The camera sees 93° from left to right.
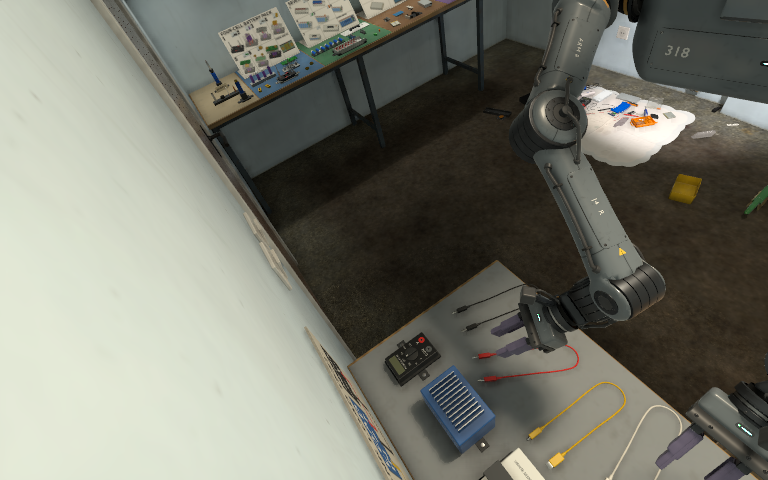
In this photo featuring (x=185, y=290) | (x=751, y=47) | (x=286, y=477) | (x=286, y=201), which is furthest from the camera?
(x=286, y=201)

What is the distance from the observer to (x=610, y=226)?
554mm

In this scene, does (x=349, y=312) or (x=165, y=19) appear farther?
(x=165, y=19)

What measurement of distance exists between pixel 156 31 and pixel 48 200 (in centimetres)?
274.2

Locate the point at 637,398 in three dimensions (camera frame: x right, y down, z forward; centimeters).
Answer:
(56.6, 35.4, 81.9)

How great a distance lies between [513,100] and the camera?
9.846 ft

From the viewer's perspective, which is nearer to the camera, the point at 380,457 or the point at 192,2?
the point at 380,457

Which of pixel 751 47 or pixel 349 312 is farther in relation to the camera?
pixel 349 312

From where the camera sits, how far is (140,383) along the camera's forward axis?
11.7 cm

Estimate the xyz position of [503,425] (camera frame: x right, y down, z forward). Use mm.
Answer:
(274, 426, 842)

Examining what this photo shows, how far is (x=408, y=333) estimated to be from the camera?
1.037m

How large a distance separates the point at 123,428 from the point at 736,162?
298.3 cm

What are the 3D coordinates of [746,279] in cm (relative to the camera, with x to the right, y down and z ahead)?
(168.7, 18.4, 170.8)

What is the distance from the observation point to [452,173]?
260.6cm

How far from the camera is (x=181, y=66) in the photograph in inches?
94.14

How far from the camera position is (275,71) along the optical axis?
2.417 m

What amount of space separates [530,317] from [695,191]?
2050mm

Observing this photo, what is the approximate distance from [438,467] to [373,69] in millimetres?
3033

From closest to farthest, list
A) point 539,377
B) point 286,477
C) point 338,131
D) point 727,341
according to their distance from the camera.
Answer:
point 286,477 < point 539,377 < point 727,341 < point 338,131

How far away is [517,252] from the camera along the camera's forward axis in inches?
81.63

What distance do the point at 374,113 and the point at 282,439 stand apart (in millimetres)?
2747

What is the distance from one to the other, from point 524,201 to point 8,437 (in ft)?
8.003

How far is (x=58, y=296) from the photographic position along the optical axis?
0.106 metres
